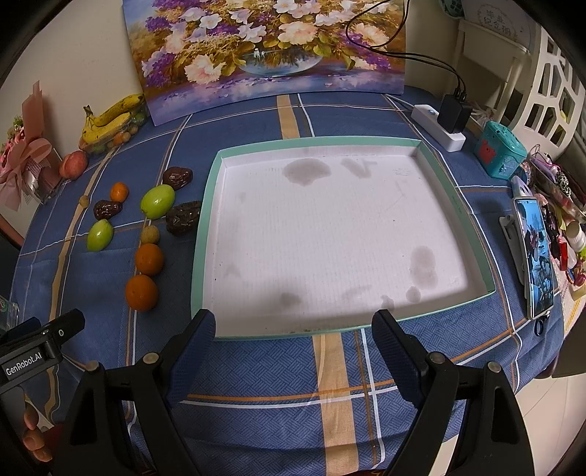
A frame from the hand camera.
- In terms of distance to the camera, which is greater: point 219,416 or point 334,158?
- Point 334,158 sits farther back.
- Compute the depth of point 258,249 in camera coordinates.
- Depth: 22.5 cm.
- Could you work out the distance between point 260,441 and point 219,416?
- Approximately 4.2 cm.
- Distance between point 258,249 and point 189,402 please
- Roughly 16.8 cm in a straight line.
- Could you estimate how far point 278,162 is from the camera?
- Estimated at 28.2 cm.
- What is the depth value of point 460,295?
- Its depth is about 18.5 cm.
